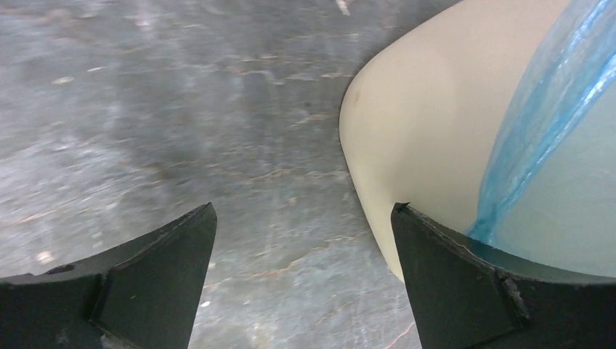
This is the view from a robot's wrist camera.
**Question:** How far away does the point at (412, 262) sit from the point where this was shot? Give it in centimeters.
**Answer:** 12.1 cm.

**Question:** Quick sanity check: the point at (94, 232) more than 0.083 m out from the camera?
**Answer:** Yes.

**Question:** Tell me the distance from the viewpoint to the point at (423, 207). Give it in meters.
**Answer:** 0.133 m.

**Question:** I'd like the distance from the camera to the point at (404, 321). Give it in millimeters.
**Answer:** 278 mm.

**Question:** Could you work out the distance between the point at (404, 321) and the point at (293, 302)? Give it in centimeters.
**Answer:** 12.9 cm.

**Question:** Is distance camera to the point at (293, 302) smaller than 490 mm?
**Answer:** Yes.

